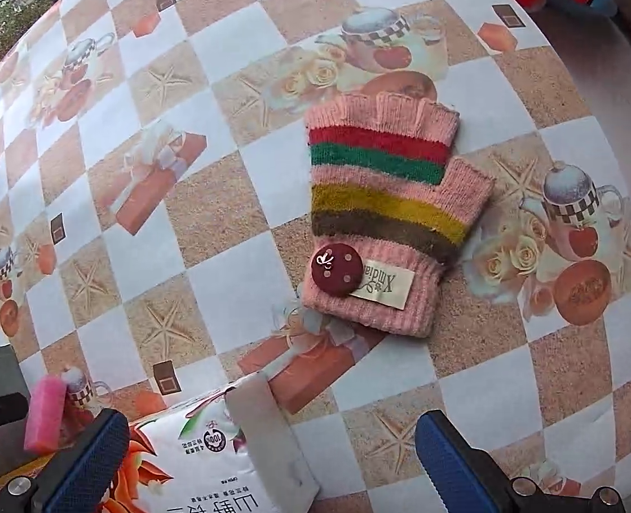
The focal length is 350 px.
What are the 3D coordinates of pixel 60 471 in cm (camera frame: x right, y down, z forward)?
(-6.2, 5.1, 5.6)

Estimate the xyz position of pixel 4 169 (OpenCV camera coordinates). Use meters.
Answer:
(-0.357, -0.124, 0.281)

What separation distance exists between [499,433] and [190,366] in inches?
8.75

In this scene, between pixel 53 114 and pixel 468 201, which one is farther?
pixel 53 114

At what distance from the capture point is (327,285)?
0.618ft

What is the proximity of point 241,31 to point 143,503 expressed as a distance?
1.149 feet

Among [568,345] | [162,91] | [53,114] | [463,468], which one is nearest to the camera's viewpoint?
[463,468]

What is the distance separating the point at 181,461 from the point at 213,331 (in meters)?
0.092

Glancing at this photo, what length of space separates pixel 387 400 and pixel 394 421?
0.60 inches

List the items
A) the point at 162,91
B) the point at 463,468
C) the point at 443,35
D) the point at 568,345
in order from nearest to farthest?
the point at 463,468 → the point at 568,345 → the point at 443,35 → the point at 162,91

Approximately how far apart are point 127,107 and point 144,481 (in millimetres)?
289

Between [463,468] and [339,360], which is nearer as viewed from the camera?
[463,468]

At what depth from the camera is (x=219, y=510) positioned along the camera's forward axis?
14.9cm

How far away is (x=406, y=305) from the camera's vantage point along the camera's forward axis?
0.188 m

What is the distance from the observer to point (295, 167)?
8.75 inches

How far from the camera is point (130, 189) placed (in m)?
0.244

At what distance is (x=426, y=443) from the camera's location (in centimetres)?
9.7

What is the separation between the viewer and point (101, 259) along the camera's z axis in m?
0.246

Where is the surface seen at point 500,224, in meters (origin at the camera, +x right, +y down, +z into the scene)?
(0.117, -0.024, 0.198)

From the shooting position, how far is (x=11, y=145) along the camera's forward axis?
0.281m

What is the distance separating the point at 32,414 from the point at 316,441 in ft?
0.824

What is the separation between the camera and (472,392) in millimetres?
194
